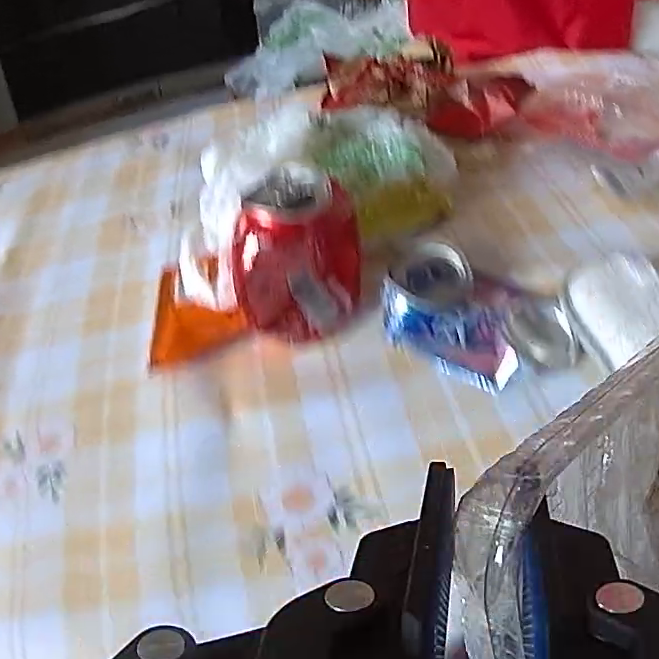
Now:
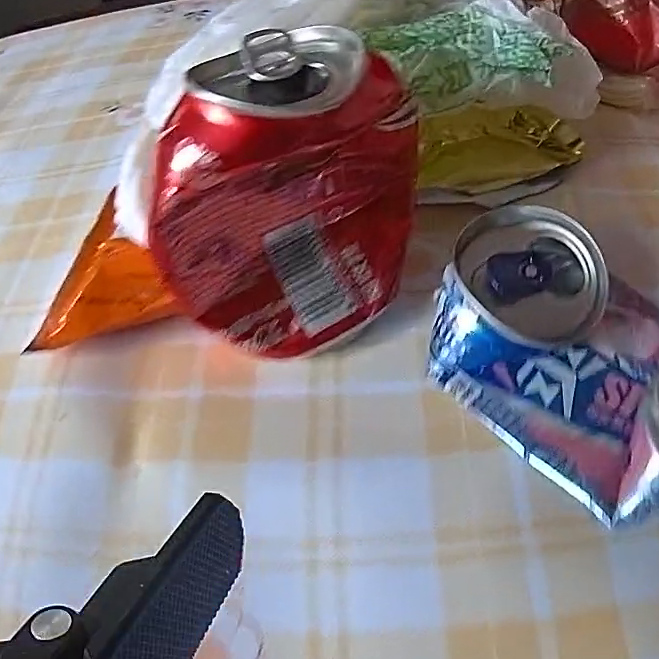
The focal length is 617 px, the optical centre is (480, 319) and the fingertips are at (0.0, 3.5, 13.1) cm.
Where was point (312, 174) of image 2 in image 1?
[310, 245]
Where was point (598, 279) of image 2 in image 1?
[467, 276]
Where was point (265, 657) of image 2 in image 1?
[333, 488]
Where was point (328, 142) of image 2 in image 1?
[316, 228]
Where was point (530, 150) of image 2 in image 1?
[420, 209]
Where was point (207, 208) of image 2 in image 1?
[263, 269]
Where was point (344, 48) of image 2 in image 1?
[317, 178]
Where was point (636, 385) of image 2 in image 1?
[496, 322]
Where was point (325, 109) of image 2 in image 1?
[315, 213]
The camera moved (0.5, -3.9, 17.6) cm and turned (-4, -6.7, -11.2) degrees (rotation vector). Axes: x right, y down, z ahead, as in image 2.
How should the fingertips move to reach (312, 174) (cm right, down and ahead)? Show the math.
In image 1: (310, 245)
Lens distortion: small
Without the rotation = (310, 245) rotated by (4, 6.7, 11.2) degrees = (405, 179)
Parallax in x = 405 − 312 = 93 px
Pixels from centre = 405 − 480 = -75 px
Depth = (focal length × move right − pixels from centre × move ahead) ÷ parallax = (617 × 0.5 − (-75) × 17.6) ÷ 93 = (308.5 − (-1320)) ÷ 93 = 1628.5 ÷ 93 = 17.5 cm
Right of the camera ≈ -5.0 cm
Down from the camera ≈ -4.3 cm
Offset = (right, down, depth) − fingertips = (-5.0, -4.3, 17.5) − (0.0, 3.5, 13.1) = (-5.0, -7.8, 4.4) cm
Between the fingers? no
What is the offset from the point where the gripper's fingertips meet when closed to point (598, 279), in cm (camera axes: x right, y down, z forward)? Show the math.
In image 1: (467, 276)
Lens distortion: small
Without the rotation = (467, 276) rotated by (4, 6.7, 11.2) degrees = (552, 238)
Parallax in x = 552 − 598 = -46 px
Pixels from centre = 552 − 480 = 72 px
Depth = (focal length × move right − pixels from centre × move ahead) ÷ parallax = (617 × 0.5 − 72 × 17.6) ÷ (-46) = (308.5 − 1267.2) ÷ (-46) = -958.7 ÷ (-46) = 20.8 cm
Right of the camera = (x − centre x) × depth ÷ focal length = (598 − 480) × 20.8 ÷ 617 = 4.0 cm
Down from the camera = (y − centre y) × depth ÷ focal length = (279 − 319) × 20.8 ÷ 617 = -1.3 cm
Offset = (right, down, depth) − fingertips = (4.0, -1.3, 20.8) − (0.0, 3.5, 13.1) = (4.0, -4.8, 7.7) cm
Between the fingers? no
